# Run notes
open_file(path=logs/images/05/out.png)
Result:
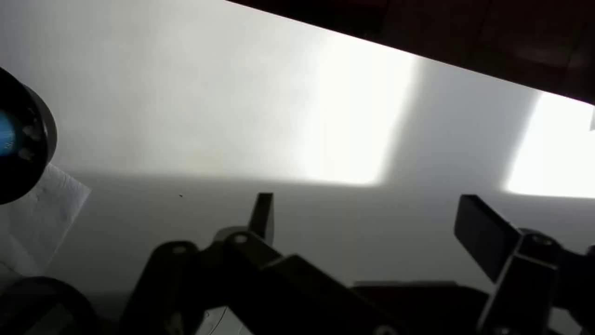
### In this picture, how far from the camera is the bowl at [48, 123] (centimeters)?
42.8 centimeters

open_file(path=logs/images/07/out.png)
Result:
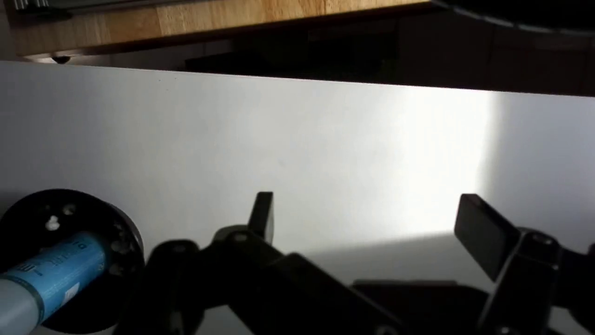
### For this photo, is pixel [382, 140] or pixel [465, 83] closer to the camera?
pixel [382, 140]

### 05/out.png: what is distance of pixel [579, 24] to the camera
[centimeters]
110.4 centimeters

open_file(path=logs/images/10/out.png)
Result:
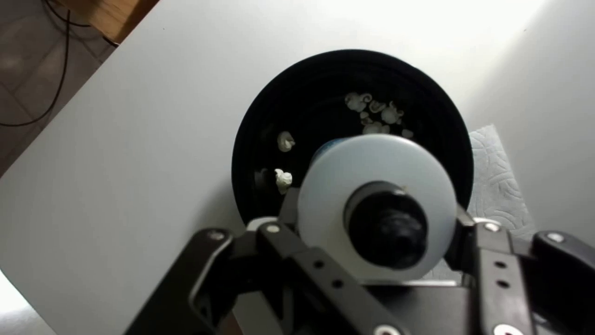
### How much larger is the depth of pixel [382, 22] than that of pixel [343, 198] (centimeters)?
17.0 centimeters

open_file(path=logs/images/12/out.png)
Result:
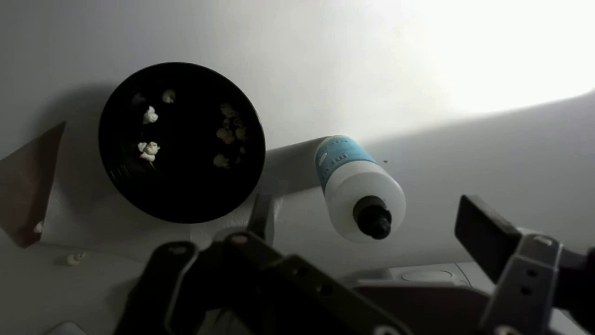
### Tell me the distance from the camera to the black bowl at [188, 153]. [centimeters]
42.9 centimeters

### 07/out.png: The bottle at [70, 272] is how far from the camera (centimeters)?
37.4 centimeters

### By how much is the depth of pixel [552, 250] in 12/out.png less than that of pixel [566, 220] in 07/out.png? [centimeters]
32.8 centimeters

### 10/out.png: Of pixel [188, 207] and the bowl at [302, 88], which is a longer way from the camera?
pixel [188, 207]

